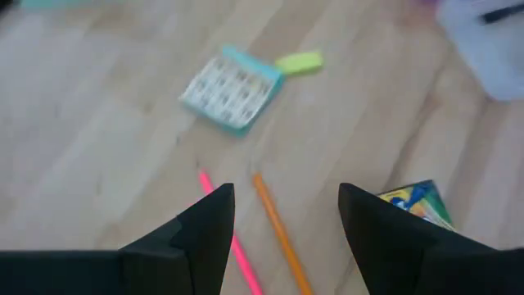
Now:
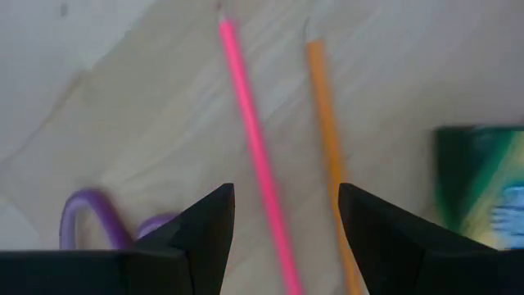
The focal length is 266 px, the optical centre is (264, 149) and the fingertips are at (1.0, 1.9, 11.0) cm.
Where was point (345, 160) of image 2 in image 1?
[292, 242]
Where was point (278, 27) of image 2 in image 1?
[232, 169]
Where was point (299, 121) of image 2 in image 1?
[257, 223]
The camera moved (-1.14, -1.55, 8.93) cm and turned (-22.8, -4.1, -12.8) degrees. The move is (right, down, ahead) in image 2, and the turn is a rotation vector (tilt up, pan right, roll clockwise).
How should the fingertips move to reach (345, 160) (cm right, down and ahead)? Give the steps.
Match in image 1: (292, 242)
Lens distortion: small
Corrected for the turn = (292, 242) rotated by (22.8, 4.1, 12.8) degrees = (301, 139)
Disparity in x = 301 - 345 = -44 px
Pixels from centre = 301 - 264 = 37 px
Depth = (focal length * move right - pixels from centre * move ahead) / disparity = (266 * (-1.14) - 37 * 8.93) / (-44) = (-303.24 - 330.41) / (-44) = -633.65 / (-44) = 14.4 cm
Right of the camera = (x - centre x) * depth / focal length = (345 - 264) * 14.4 / 266 = 4.4 cm
Down from the camera = (y - centre y) * depth / focal length = (160 - 149) * 14.4 / 266 = 0.6 cm
Offset = (right, down, depth) - fingertips = (4.4, 0.6, 14.4) - (1.0, 1.9, 11.0) = (3.4, -1.3, 3.4) cm
Between the fingers? no
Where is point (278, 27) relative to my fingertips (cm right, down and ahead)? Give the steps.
Match in image 1: (232, 169)
Lens distortion: small
Corrected for the turn = (232, 169) rotated by (22.8, 4.1, 12.8) degrees = (259, 55)
Disparity in y = 55 - 27 = 28 px
Pixels from centre = 55 - 149 = -94 px
Depth = (focal length * move down - pixels from centre * move ahead) / disparity = (266 * (-1.55) - (-94) * 8.93) / 28 = (-412.3 - (-839.42)) / 28 = 427.12 / 28 = 15.3 cm
Right of the camera = (x - centre x) * depth / focal length = (278 - 264) * 15.3 / 266 = 0.8 cm
Down from the camera = (y - centre y) * depth / focal length = (27 - 149) * 15.3 / 266 = -7.0 cm
Offset = (right, down, depth) - fingertips = (0.8, -7.0, 15.3) - (1.0, 1.9, 11.0) = (-0.2, -8.9, 4.3) cm
Between the fingers? no
